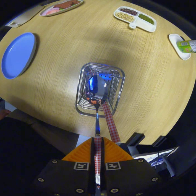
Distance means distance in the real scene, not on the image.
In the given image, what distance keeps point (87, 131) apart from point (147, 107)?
8.51 inches

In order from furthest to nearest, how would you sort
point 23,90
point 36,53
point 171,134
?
point 171,134 > point 23,90 > point 36,53

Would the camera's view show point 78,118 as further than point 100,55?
Yes

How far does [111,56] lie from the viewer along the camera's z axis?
0.22 metres

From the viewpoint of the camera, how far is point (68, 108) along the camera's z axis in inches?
10.14

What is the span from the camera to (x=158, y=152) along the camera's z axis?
356 mm

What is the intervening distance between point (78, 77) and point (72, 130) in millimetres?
199

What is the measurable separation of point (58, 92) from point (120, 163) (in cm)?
24.2

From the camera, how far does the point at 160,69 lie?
0.740 ft

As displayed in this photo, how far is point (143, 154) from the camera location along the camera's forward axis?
32.9 cm

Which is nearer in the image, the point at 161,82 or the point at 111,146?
the point at 111,146

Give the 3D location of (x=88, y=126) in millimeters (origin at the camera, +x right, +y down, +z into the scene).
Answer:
(-30, 106, 275)

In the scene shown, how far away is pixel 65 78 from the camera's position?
232mm

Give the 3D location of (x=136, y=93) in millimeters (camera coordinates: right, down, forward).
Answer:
(113, -15, 248)

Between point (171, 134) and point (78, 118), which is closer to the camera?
point (78, 118)

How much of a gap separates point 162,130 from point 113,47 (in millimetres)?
415

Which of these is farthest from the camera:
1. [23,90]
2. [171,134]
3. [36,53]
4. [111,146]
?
[171,134]

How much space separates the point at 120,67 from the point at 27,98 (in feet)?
1.06

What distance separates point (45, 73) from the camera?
0.23m

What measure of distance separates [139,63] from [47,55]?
269 millimetres

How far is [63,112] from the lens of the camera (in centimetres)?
26.0

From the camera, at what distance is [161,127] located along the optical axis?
292mm

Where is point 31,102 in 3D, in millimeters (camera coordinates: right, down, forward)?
(-231, 14, 251)
